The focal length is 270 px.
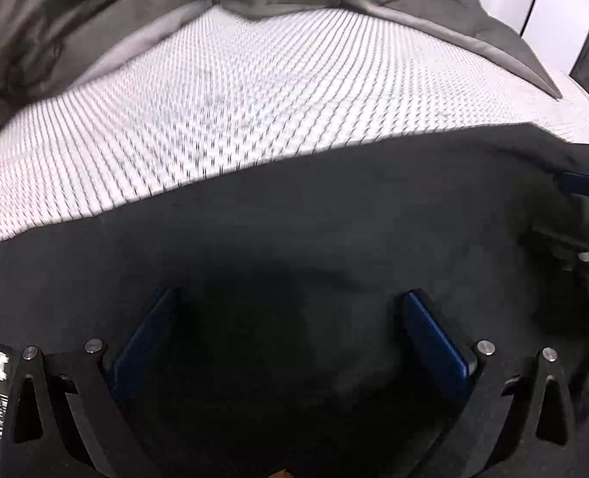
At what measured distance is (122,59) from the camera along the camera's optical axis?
0.195 meters

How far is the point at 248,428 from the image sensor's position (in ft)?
0.294

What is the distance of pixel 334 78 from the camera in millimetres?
182

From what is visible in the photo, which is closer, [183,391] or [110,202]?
[183,391]

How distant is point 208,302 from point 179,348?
2.5cm

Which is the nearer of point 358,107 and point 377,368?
point 377,368

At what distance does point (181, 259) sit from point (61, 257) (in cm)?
8.4

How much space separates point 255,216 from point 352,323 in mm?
68

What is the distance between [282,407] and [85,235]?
138 millimetres

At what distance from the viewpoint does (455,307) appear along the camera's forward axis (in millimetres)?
113

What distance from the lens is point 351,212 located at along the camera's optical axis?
13.3 centimetres

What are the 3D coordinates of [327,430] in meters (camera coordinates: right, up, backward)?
(0.014, -0.079, -0.089)

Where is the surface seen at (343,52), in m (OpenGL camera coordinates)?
(0.048, 0.177, -0.207)

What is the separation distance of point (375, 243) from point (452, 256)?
0.045 m

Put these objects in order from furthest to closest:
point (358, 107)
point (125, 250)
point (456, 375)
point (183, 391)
point (358, 107) > point (125, 250) > point (183, 391) > point (456, 375)

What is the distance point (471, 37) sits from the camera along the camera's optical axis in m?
0.249

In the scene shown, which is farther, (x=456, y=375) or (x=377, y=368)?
(x=377, y=368)

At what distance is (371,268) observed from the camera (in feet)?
0.398

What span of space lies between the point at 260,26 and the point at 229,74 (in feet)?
0.395

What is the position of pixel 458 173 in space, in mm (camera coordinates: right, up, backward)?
(107, 41, -147)

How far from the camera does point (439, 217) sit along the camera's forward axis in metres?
0.134

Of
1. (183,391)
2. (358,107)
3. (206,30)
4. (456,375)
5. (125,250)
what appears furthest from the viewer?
(206,30)

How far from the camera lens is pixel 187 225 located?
0.127 m
